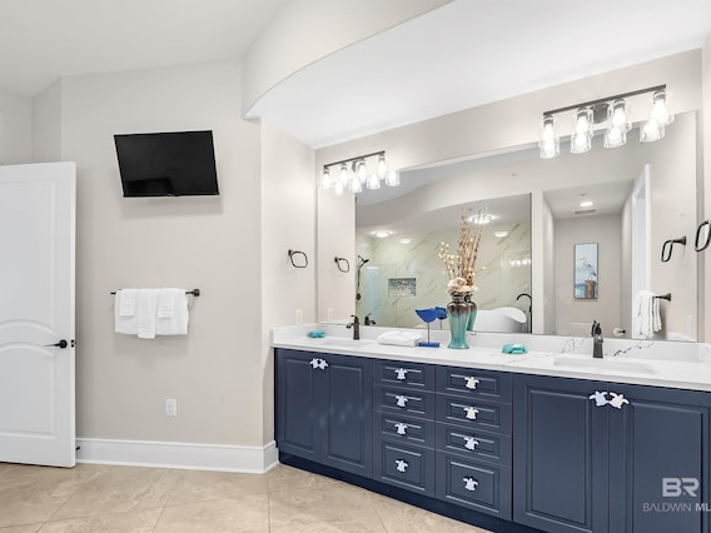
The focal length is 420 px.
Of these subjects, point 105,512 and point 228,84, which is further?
point 228,84

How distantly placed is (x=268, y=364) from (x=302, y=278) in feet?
2.48

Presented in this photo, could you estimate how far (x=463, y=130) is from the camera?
2.92 m

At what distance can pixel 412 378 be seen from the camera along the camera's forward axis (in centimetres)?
246

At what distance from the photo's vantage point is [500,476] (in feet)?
7.08

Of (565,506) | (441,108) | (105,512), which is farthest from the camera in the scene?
(441,108)

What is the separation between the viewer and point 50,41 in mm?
2752

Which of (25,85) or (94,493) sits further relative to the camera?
(25,85)

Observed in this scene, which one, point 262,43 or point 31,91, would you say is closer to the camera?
point 262,43

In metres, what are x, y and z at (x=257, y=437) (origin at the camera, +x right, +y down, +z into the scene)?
(-0.70, 1.21, 2.98)

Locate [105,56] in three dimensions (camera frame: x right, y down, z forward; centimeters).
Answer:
(-176, -148, 294)

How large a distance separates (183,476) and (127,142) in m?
2.35

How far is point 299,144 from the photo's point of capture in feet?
11.4

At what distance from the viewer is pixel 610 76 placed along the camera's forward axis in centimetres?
244

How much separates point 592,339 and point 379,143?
6.59 feet

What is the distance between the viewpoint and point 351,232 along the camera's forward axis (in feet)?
11.3

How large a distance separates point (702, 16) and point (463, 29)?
3.55 ft

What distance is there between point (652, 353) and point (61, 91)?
14.2 ft

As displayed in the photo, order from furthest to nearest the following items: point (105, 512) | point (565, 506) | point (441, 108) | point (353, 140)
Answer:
point (353, 140)
point (441, 108)
point (105, 512)
point (565, 506)

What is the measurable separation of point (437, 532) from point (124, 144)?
123 inches

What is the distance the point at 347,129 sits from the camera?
130 inches

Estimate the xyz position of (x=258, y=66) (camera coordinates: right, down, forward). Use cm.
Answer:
(-64, -132, 278)

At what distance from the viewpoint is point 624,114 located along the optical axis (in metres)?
2.33
